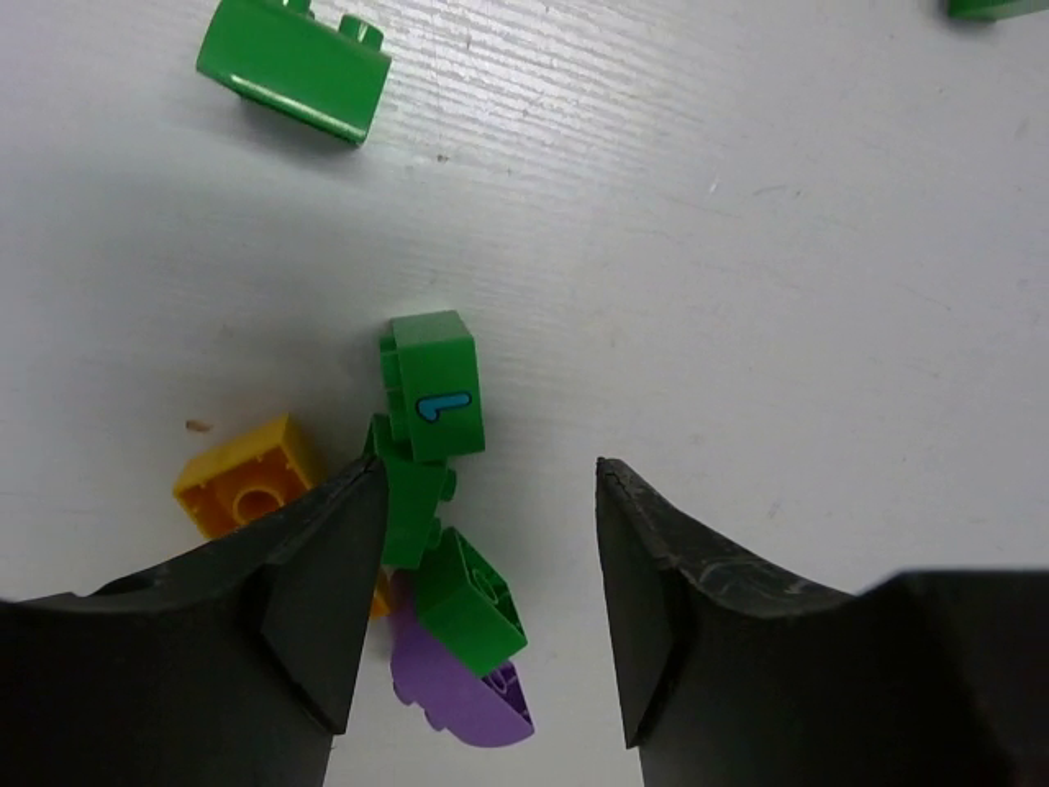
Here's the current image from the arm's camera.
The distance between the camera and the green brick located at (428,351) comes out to sixteen centimetres.
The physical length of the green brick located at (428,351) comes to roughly four centimetres.
